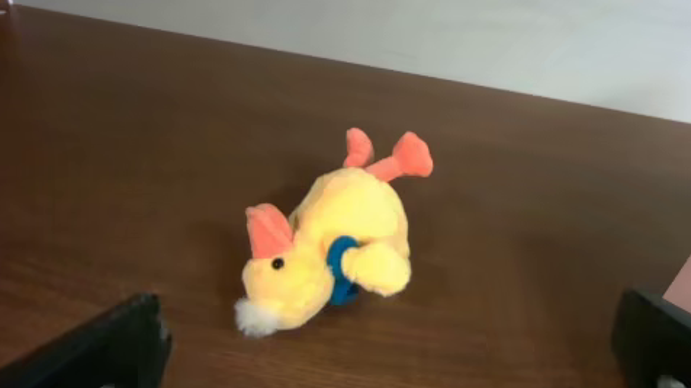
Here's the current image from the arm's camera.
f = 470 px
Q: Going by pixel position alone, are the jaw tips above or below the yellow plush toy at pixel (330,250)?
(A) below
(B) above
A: (A)
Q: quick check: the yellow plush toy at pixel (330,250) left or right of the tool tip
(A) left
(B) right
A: (A)
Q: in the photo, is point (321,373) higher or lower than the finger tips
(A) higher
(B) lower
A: (B)
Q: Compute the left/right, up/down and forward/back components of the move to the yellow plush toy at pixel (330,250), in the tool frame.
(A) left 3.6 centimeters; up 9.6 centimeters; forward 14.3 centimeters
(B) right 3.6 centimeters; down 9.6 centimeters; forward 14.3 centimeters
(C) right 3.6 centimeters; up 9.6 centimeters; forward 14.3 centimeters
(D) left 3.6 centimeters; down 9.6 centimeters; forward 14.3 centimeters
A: (D)
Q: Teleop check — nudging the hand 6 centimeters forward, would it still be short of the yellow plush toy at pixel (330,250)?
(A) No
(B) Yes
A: (B)
